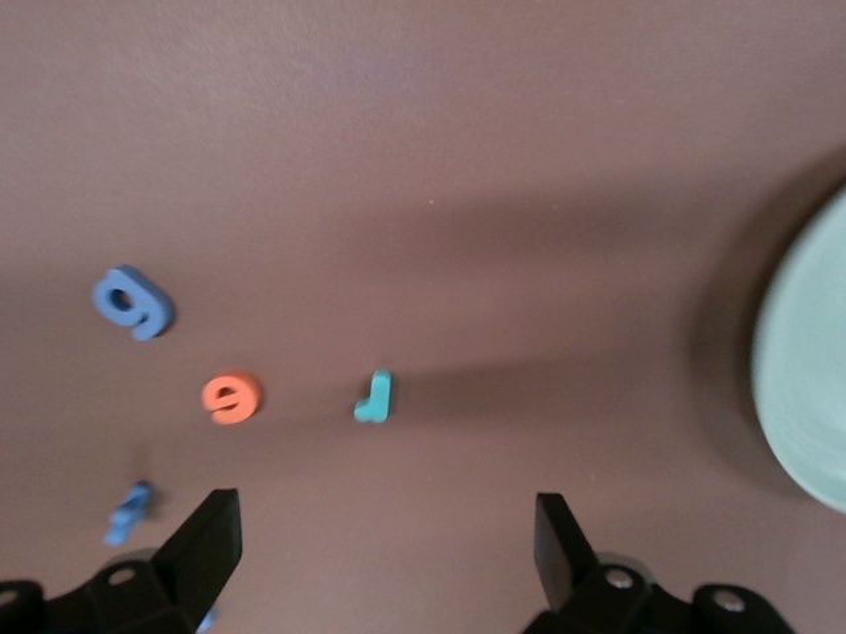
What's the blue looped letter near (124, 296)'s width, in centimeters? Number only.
3.4
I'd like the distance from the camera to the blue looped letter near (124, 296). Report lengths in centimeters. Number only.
24.0
